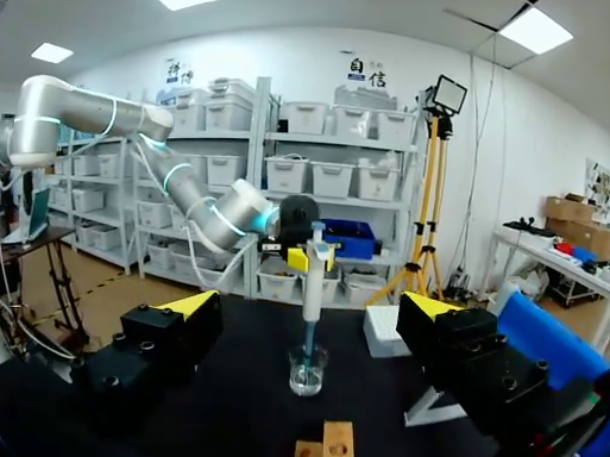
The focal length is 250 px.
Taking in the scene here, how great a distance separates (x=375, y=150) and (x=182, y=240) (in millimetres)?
1981

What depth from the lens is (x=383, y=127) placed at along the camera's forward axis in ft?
5.28

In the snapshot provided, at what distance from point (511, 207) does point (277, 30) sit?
10.451 ft

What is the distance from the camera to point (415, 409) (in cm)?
29.5

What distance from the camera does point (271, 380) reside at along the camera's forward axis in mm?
411

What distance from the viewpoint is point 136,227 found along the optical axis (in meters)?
1.97

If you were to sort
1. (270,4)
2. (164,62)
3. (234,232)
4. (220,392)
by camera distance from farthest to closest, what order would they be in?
(164,62) → (270,4) → (234,232) → (220,392)

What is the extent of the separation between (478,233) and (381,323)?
240.0cm

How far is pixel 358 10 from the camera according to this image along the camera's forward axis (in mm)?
1537

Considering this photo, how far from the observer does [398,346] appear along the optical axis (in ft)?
1.56

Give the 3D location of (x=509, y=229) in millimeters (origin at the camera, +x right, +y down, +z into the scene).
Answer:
(1875, 54, 1746)

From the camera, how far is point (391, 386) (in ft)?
1.30

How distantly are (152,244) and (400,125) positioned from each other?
2.39 m

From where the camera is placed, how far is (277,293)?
75.58 inches

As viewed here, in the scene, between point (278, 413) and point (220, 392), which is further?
point (220, 392)

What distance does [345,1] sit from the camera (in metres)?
1.44

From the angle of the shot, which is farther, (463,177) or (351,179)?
(463,177)

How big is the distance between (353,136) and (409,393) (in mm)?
1628

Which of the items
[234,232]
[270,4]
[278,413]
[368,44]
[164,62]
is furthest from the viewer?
[164,62]

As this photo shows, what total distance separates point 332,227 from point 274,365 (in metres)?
1.75

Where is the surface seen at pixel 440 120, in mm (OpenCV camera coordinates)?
(1014, -786, 1550)

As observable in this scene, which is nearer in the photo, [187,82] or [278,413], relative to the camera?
[278,413]

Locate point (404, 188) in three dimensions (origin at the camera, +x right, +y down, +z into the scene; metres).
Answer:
(0.836, -0.325, 1.968)
